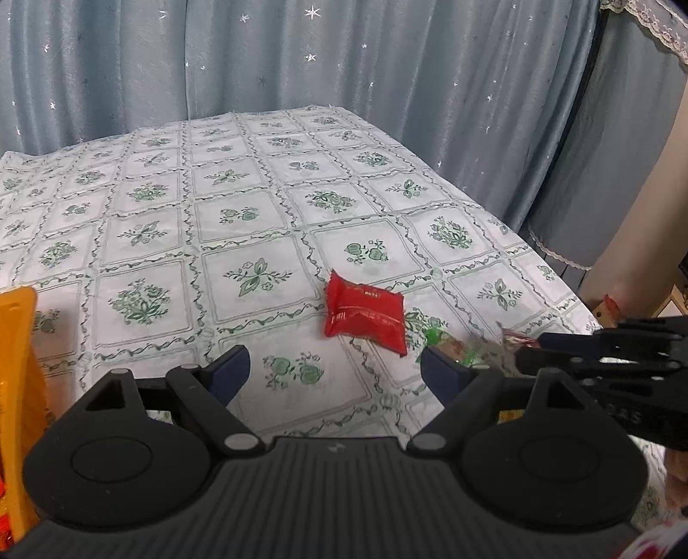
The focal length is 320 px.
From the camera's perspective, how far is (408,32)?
0.63 meters

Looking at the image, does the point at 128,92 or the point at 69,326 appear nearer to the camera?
the point at 69,326

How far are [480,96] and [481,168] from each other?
0.30 metres

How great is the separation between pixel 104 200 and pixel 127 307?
0.19m

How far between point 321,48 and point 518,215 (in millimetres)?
1033

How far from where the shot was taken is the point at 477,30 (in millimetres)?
587

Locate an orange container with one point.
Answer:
(17,388)

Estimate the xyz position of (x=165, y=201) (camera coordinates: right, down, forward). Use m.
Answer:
(-0.191, -0.079, 0.318)

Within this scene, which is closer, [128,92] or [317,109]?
[128,92]

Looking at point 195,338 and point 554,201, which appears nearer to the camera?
point 195,338

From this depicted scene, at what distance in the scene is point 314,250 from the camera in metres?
0.29

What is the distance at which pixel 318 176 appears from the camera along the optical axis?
389 mm

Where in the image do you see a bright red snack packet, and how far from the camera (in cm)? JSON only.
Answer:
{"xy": [364, 316], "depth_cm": 21.2}

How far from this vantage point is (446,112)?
2.466 feet

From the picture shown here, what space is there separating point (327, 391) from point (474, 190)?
1.18m

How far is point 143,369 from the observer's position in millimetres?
184

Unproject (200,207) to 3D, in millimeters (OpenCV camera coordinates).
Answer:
(-143, -68, 315)

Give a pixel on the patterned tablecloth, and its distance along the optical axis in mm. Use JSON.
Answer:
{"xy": [240, 223], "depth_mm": 304}

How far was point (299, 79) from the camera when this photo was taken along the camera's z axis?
1.941ft

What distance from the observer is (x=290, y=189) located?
0.36 metres
